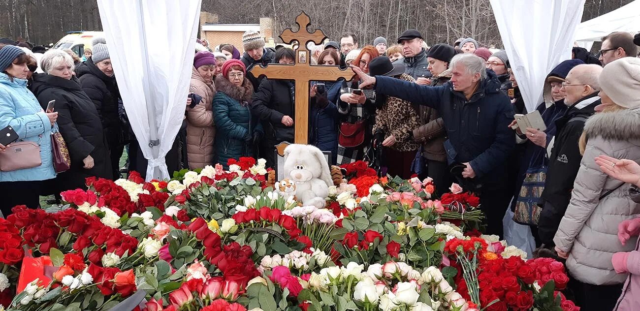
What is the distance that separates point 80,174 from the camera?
4137 mm

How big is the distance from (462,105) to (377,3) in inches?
703

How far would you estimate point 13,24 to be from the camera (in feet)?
87.8

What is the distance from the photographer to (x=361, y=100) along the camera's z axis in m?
4.02

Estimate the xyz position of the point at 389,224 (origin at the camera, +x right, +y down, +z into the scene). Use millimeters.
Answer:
(325, 322, 2328)

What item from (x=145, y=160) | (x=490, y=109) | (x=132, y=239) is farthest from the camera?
(x=145, y=160)

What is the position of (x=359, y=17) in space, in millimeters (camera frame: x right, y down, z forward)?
(1587, -5579, 20250)

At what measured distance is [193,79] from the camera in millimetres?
4711

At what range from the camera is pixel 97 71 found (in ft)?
15.2

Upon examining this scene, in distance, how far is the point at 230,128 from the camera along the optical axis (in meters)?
4.65

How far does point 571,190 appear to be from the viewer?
2.56m

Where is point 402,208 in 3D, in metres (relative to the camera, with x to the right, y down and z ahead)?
(0.45, 0.29, 2.71)

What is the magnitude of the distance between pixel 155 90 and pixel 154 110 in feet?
0.54

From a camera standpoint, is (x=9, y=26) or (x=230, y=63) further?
(x=9, y=26)

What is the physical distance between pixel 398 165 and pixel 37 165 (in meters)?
2.83

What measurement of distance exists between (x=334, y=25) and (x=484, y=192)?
1788 cm

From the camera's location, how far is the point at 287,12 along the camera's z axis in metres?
23.5

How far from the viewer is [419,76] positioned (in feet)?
16.7

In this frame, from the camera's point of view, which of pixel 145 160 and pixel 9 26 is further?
pixel 9 26

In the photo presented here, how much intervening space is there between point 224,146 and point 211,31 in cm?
1934

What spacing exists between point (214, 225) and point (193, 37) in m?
1.90

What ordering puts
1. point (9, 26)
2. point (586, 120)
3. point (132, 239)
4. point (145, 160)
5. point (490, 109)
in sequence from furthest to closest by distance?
1. point (9, 26)
2. point (145, 160)
3. point (490, 109)
4. point (586, 120)
5. point (132, 239)

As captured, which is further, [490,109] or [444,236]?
[490,109]
